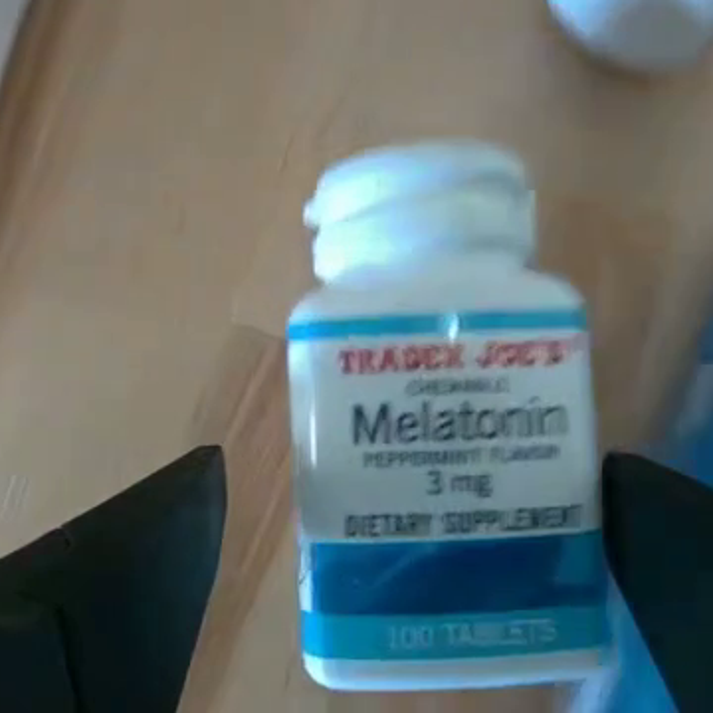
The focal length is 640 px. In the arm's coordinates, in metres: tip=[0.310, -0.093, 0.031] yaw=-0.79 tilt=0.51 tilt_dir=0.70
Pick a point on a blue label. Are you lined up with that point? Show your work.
Blue label: at (567, 626)
Spot straight below the gripper: (413, 474)
Offset right in the picture ~ 0.021 m
Offset up in the picture ~ -0.023 m
Picture right, in the arm's axes = (cos(yaw), sin(yaw)) = (cos(-0.79), sin(-0.79)) = (0.704, -0.710)
Picture up, in the arm's axes = (-sin(yaw), cos(yaw)) = (0.710, 0.704)
Move = offset right * picture right + offset up * picture up = 0.021 * (0.704, -0.710) + (-0.023) * (0.710, 0.704) = (-0.002, -0.031) m
New position = tip + move = (0.310, -0.093) + (-0.002, -0.031) = (0.308, -0.124) m
Length of the move = sqrt((-0.002)**2 + (-0.031)**2) = 0.031 m
Lined up (within 0.02 m)? 0.031 >= 0.02, so no
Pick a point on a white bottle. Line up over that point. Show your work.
White bottle: at (452, 553)
Spot straight below the gripper: (413, 474)
Offset right in the picture ~ 0.004 m
Offset up in the picture ~ -0.011 m
Picture right, in the arm's axes = (cos(yaw), sin(yaw)) = (cos(-0.79), sin(-0.79)) = (0.704, -0.710)
Picture up, in the arm's axes = (-sin(yaw), cos(yaw)) = (0.710, 0.704)
Move = offset right * picture right + offset up * picture up = 0.004 * (0.704, -0.710) + (-0.011) * (0.710, 0.704) = (-0.005, -0.011) m
New position = tip + move = (0.310, -0.093) + (-0.005, -0.011) = (0.305, -0.104) m
Length of the move = sqrt((-0.005)**2 + (-0.011)**2) = 0.012 m
Lined up already (within 0.02 m)? 0.012 < 0.02, so yes
